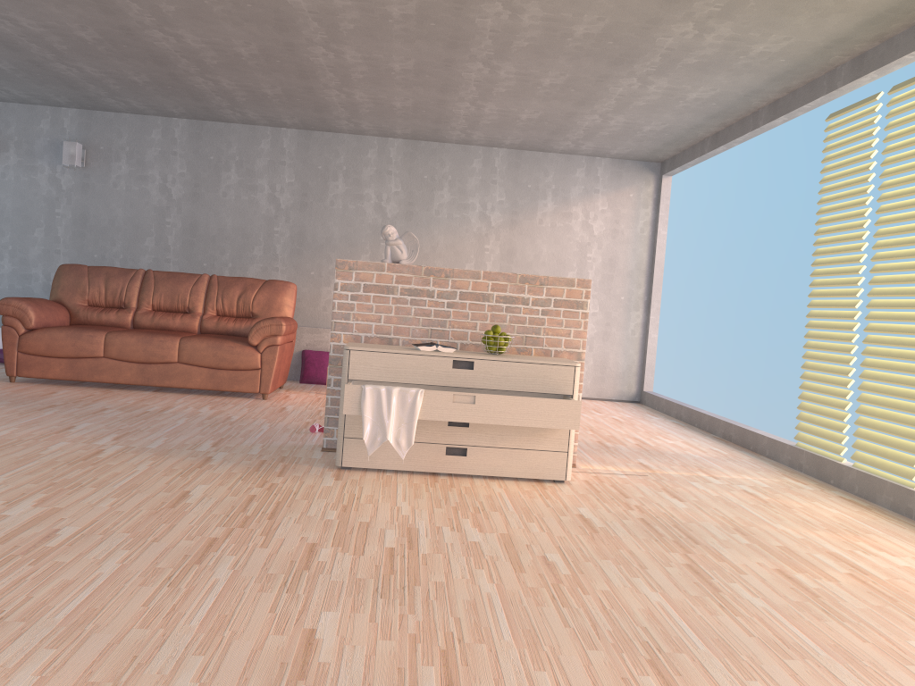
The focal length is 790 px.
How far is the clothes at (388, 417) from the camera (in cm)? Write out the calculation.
Opposite edges: (401, 386), (401, 459)
Real size ≈ 34.3 cm
Size in pixels = 459 − 386 = 73 px
Depth = focal length × real size / size in pixels = 790 × 34.3 / 73 = 371.2 cm
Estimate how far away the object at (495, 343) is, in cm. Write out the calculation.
Opposite edges: (481, 338), (513, 338)
Real size ≈ 16.7 cm
Size in pixels = 513 − 481 = 32 px
Depth = focal length × real size / size in pixels = 790 × 16.7 / 32 = 412.3 cm
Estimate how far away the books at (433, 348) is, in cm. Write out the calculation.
Opposite edges: (415, 346), (456, 349)
Real size ≈ 21.1 cm
Size in pixels = √((456 − 415)² + (349 − 346)²) = 41 px
Depth = focal length × real size / size in pixels = 790 × 21.1 / 41 = 406.6 cm
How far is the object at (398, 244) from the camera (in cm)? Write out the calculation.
Opposite edges: (391, 225), (391, 262)
Real size ≈ 21.1 cm
Size in pixels = 262 − 225 = 37 px
Depth = focal length × real size / size in pixels = 790 × 21.1 / 37 = 450.5 cm
